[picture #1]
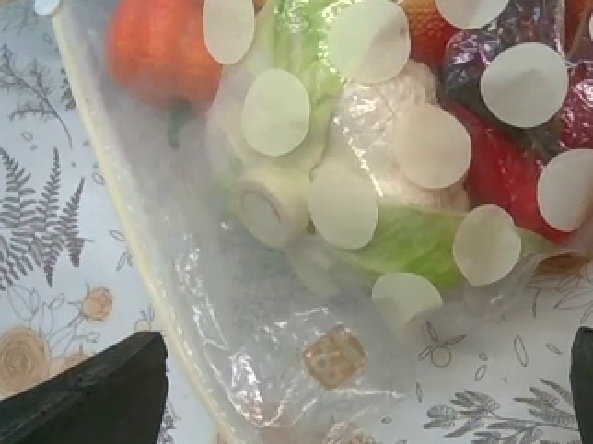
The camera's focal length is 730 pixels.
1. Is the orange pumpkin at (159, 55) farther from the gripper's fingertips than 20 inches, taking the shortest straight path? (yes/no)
no
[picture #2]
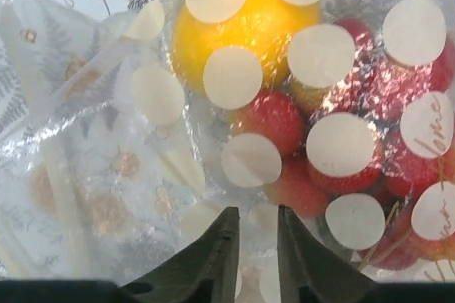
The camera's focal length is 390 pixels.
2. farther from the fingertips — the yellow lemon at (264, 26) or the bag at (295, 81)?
the yellow lemon
